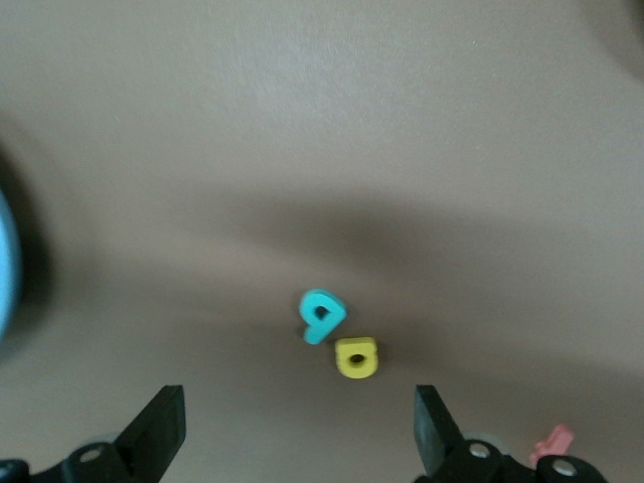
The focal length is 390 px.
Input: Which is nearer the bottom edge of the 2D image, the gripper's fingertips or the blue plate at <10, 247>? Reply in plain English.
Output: The gripper's fingertips are closer to the bottom edge than the blue plate at <10, 247>.
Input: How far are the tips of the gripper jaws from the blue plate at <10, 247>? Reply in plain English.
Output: It measures 17.9 centimeters.
